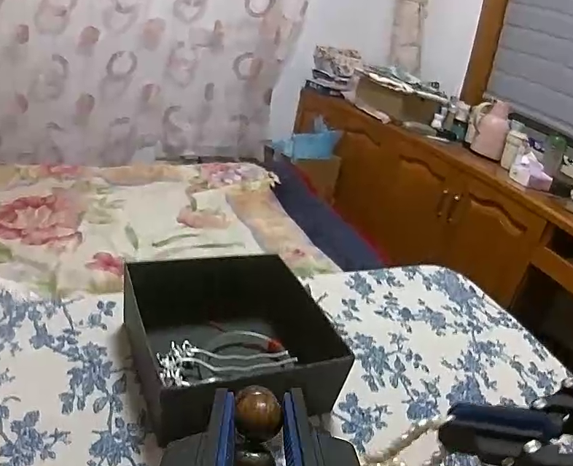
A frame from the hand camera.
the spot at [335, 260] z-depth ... 1.14 metres
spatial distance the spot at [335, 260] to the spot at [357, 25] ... 1.75 metres
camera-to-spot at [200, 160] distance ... 2.28 metres
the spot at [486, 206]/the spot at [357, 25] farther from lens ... the spot at [357, 25]
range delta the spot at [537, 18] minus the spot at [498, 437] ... 1.46 metres
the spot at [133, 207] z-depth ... 1.18 metres
